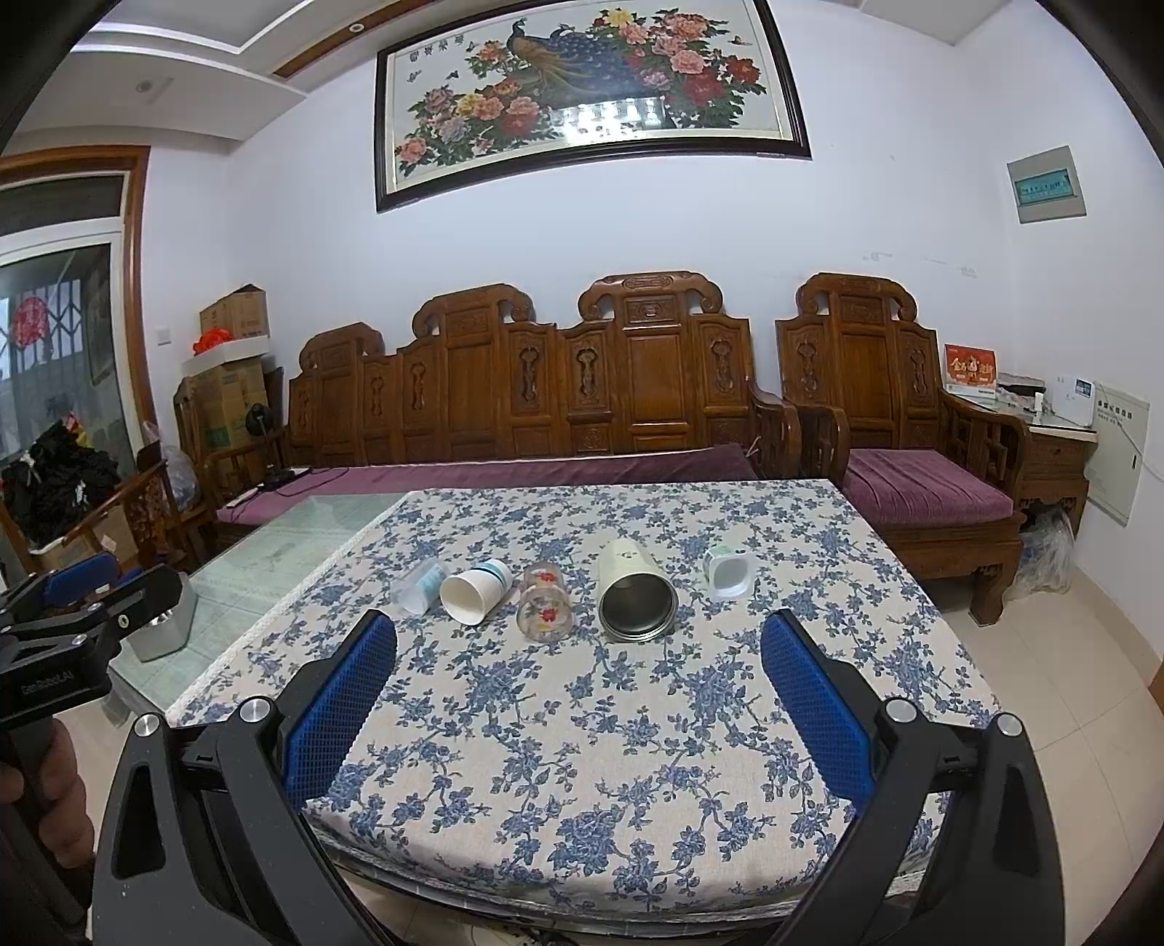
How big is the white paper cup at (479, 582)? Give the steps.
Actual size ≈ 10.1 cm
Endpoints: (450, 616), (499, 560)
Size in pixels = √((499 − 450)² + (616 − 560)²) = 74 px
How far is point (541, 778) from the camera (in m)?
0.328
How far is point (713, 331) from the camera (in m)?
1.477
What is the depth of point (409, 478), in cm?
155.2
